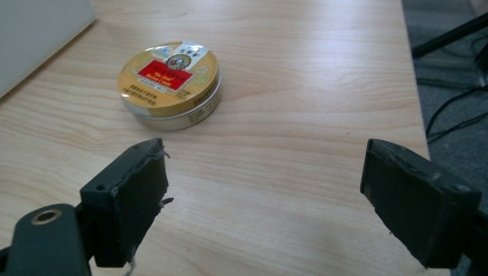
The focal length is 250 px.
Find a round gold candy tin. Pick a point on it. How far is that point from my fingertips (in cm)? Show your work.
Where the fingertips would meet: pixel (263, 152), depth: about 11.2 cm
Round gold candy tin: pixel (168, 84), depth: about 16.2 cm
Ahead = object depth - fingertip depth = 16.2 - 11.2 = 5.0 cm
Right of the fingertips: about -5.7 cm
Down from the fingertips: about -4.1 cm
Total distance = sqrt(ahead^2 + right^2 + down^2) = sqrt(5.0^2 + (-5.7)^2 + (-4.1)^2) = 8.6 cm
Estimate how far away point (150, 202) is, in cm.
8.1
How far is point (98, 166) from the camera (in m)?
0.155
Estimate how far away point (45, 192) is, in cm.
14.6
